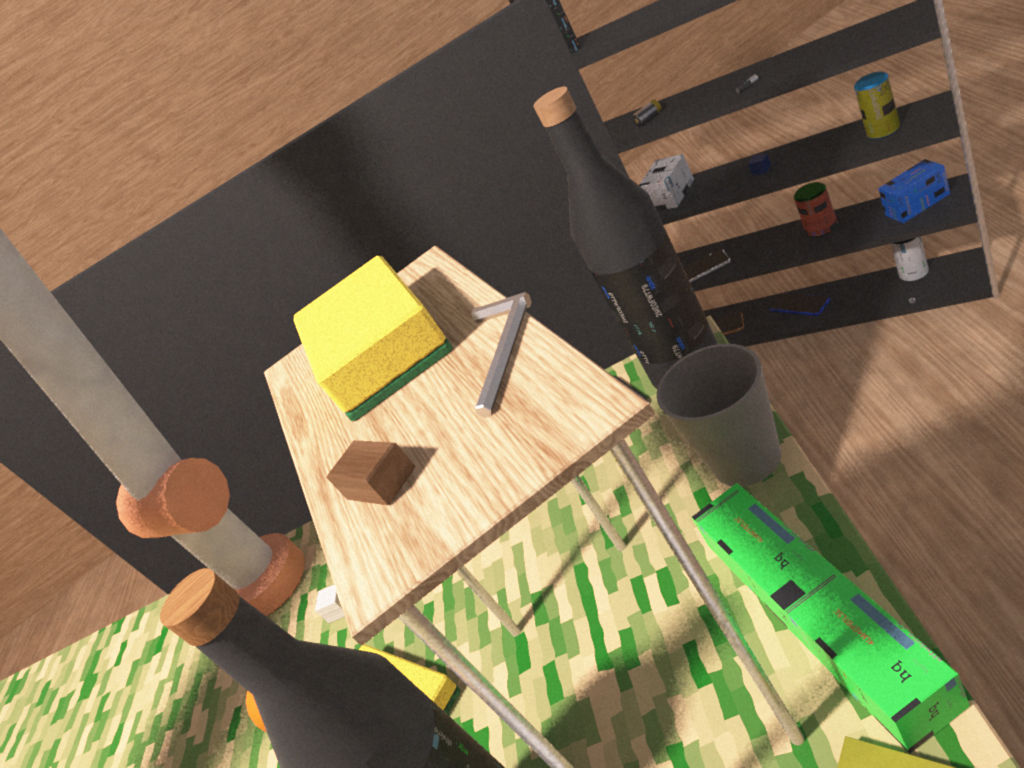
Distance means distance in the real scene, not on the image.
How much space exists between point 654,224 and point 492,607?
347 mm

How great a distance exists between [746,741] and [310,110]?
2.639m

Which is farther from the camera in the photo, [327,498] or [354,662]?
[354,662]

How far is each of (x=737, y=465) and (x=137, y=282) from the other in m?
0.859

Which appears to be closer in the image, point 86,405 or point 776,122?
point 86,405

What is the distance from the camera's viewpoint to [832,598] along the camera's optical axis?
48.9 centimetres

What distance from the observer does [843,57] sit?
5.058 feet

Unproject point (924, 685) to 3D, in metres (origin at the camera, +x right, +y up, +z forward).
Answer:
(0.225, -0.164, 0.426)

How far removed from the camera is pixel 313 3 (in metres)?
2.585

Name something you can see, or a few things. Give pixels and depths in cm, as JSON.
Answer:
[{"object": "bottle", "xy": [625, 246], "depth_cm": 66.5}, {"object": "cup", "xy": [733, 430], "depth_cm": 58.8}]

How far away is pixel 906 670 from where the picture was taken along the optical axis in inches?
17.19

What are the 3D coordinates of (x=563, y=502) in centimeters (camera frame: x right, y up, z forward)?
(4.8, -11.0, 73.0)

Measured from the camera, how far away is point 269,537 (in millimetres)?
870

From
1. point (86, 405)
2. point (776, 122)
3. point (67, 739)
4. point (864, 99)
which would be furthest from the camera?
point (776, 122)

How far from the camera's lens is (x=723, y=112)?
164.9cm

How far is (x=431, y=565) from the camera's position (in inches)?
11.40

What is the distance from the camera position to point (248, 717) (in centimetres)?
72.9

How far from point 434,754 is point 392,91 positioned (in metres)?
0.805
